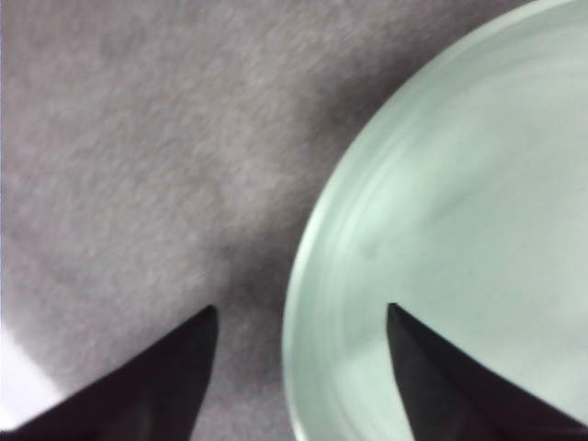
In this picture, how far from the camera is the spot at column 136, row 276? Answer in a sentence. It's roughly 13.5cm from the lens.
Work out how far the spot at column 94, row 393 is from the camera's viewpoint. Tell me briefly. 7.7cm from the camera.
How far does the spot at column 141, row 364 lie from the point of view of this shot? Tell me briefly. 8.9cm or so.
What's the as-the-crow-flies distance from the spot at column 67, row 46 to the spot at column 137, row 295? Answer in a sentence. The distance is about 7.7cm.
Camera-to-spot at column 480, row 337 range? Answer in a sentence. The depth is 15.5cm.
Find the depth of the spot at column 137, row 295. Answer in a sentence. It's roughly 13.7cm from the lens.
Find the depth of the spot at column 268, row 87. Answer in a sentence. The camera is 12.8cm from the spot at column 268, row 87.
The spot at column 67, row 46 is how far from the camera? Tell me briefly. Close to 11.9cm.
